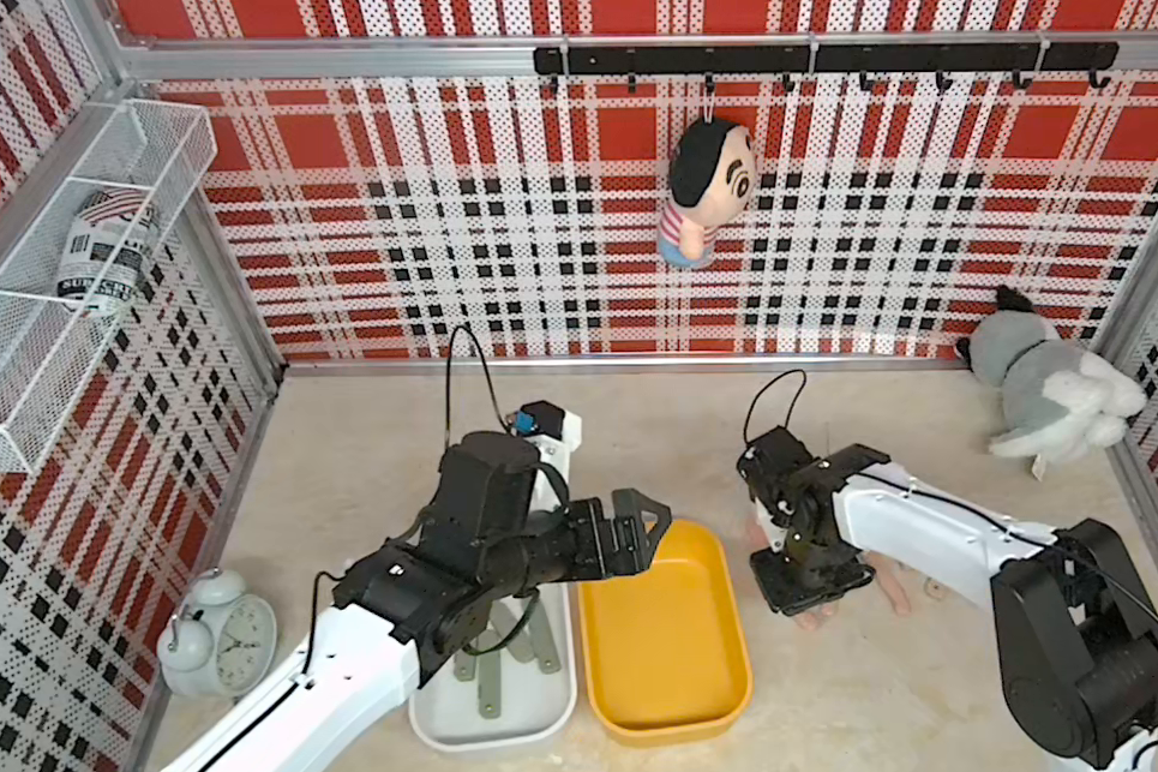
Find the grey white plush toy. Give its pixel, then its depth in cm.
(1062, 401), 104.1 cm
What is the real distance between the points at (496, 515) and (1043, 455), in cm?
76.6
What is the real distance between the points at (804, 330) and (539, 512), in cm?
67.5
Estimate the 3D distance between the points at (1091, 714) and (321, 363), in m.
1.107
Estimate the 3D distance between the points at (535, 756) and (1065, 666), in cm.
54.8
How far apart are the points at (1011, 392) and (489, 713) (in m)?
0.754
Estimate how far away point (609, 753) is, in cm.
88.9
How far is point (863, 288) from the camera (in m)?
1.211
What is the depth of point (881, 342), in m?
1.274
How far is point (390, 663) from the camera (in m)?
0.522
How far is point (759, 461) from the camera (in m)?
0.830
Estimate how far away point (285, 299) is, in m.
1.187
